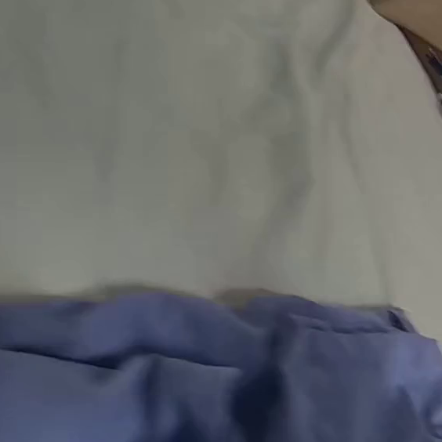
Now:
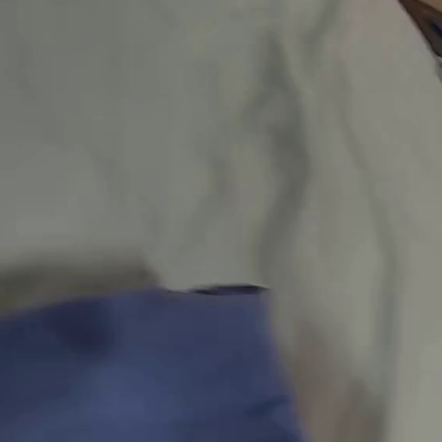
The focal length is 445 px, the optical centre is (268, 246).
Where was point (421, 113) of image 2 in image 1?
[420, 142]
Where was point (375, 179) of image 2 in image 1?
[373, 198]
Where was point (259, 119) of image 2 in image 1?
[263, 121]
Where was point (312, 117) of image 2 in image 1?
[315, 128]
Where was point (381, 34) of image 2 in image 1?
[385, 63]
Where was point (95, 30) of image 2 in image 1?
[107, 12]
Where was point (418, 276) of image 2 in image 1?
[410, 299]
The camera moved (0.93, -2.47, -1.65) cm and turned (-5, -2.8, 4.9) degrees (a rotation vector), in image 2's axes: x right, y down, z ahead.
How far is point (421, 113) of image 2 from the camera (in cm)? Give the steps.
Match in image 1: (420, 142)
Lens distortion: too large to triangulate
Depth by eye ≈ 50.3 cm
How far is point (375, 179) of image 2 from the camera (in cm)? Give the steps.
Match in image 1: (373, 198)
Lens distortion: small
With the camera's turn undone = (373, 198) rotated by (5, 2.8, -4.9) degrees = (392, 147)
Disparity in y = 147 - 179 = -32 px
Pixels from centre = 147 - 246 = -99 px
Depth = (focal length * move down - pixels from centre * move ahead) / disparity = (445 * (-2.47) - (-99) * (-1.65)) / (-32) = (-1099.15 - 163.35) / (-32) = -1262.5 / (-32) = 39.5 cm
